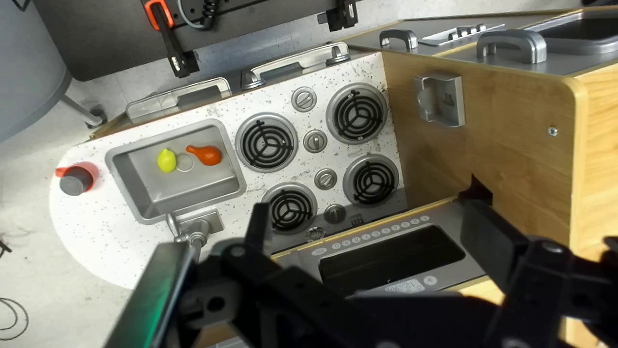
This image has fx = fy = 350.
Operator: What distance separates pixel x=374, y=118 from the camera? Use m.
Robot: About 0.783 m.
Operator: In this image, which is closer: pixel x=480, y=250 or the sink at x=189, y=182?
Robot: Pixel x=480, y=250.
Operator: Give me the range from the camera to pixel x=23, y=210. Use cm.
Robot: About 128.5 cm.
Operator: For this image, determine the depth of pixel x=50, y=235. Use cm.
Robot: About 133.5 cm.
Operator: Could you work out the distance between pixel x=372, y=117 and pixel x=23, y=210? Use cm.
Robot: About 130.0 cm.
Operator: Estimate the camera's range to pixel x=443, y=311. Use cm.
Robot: About 9.0 cm.
